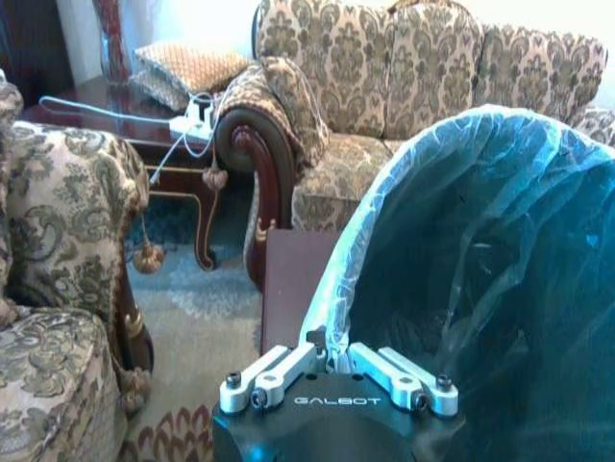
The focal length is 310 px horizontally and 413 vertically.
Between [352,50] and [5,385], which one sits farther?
[352,50]

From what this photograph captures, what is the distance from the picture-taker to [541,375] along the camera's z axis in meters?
0.26

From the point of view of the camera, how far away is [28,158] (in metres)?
0.70

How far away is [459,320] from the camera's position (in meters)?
0.29

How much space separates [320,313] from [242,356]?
1.12 m

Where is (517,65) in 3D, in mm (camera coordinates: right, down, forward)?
(1152, -698, 1735)

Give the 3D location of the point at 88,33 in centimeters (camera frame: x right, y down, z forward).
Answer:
(-131.9, -88.3, 183.6)

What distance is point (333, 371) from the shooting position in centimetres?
15.5

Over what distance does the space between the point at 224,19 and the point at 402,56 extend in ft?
3.42

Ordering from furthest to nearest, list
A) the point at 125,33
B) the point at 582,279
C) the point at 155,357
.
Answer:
the point at 125,33 > the point at 155,357 > the point at 582,279

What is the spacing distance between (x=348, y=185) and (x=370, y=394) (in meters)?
1.19

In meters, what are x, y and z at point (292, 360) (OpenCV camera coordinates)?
(-0.009, 0.043, 0.140)

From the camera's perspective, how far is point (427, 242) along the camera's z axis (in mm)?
279

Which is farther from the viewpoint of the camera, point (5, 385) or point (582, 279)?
point (5, 385)

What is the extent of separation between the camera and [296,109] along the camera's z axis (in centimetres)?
133.7

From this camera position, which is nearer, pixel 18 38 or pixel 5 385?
pixel 5 385

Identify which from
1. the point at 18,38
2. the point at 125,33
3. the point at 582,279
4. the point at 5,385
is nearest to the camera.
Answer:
the point at 582,279

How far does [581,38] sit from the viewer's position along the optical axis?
5.745 ft

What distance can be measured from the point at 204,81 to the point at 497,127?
1.48 m

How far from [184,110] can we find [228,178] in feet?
1.24

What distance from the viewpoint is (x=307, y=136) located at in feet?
4.48

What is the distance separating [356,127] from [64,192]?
1.37 meters

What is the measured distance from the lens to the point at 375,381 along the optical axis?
0.440 feet
